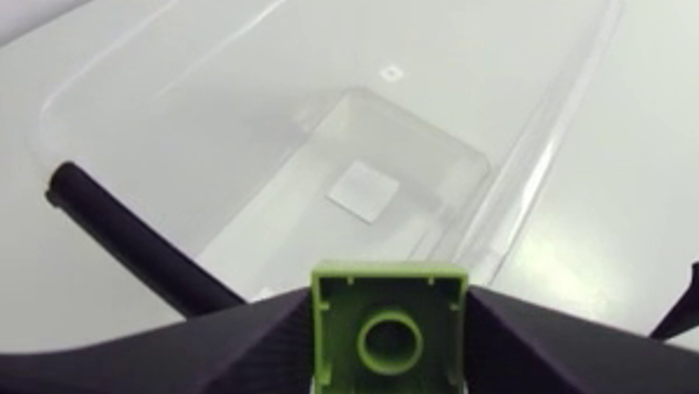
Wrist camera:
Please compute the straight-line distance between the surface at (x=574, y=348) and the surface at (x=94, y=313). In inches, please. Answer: 13.3 inches
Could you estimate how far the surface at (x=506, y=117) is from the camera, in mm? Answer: 441 millimetres
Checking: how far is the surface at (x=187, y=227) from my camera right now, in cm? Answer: 32.1 centimetres
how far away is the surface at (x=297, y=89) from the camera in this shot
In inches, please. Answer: 14.2 inches
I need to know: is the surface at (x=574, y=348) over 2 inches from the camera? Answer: yes
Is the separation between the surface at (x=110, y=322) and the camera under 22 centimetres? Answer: no
